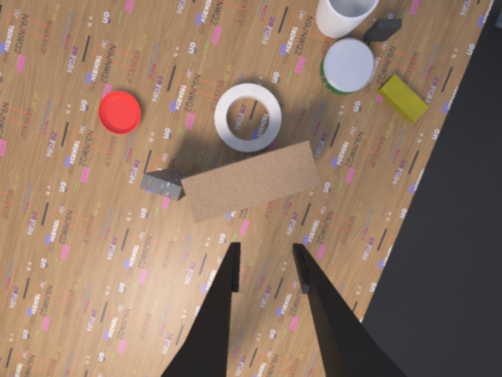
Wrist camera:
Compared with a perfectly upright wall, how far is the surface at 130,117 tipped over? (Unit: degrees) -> Approx. 90 degrees
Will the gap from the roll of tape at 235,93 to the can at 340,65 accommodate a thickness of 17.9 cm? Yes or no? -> No
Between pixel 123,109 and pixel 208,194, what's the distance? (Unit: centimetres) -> Approx. 24.6 cm
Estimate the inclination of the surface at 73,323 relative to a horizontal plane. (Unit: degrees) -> Approx. 0 degrees
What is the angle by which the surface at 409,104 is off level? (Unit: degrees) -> Approx. 0 degrees
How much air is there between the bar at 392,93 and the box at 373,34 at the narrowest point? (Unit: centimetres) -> Approx. 5.9 cm
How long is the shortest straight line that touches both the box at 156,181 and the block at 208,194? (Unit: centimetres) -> Approx. 0.6 cm
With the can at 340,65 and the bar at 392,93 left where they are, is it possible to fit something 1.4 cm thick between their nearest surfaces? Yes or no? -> Yes
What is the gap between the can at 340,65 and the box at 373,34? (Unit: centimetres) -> Approx. 1.6 cm
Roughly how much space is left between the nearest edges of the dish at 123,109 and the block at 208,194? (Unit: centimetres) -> Approx. 13.2 cm
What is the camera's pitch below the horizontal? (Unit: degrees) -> Approx. 83 degrees
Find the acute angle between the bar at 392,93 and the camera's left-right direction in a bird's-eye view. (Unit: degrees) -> Approx. 42 degrees
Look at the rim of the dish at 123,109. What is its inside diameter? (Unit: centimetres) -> Approx. 7.1 cm
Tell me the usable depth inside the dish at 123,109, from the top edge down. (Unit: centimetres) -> Approx. 0.8 cm
